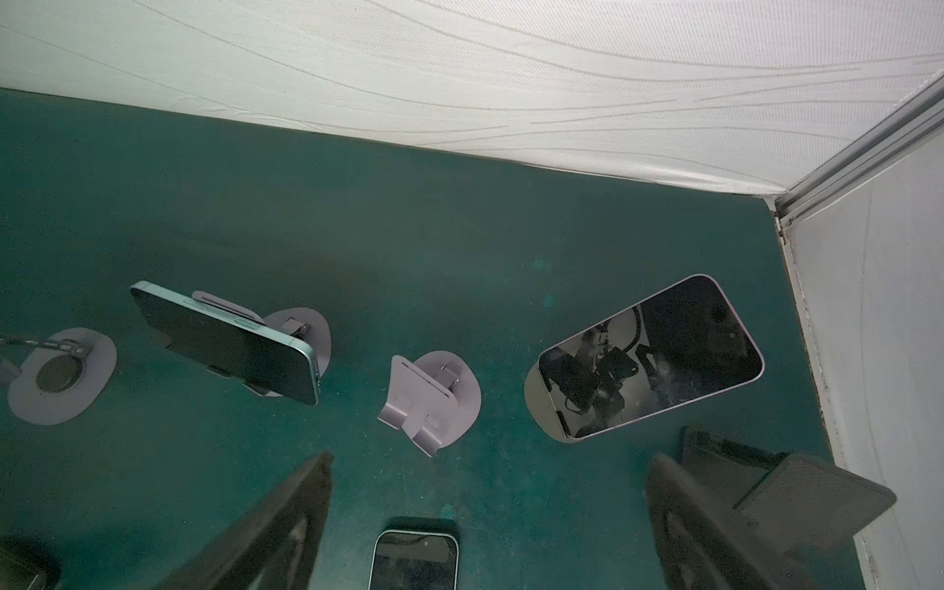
(1) Would the part of the black stand @ 811,498 be in the half of this photo touching the neighbouring image if the neighbour went on the right?
Solution: yes
(2) Should a rope on the purple phone @ 649,358 be pulled rightwards to centre it in the frame?
Solution: no
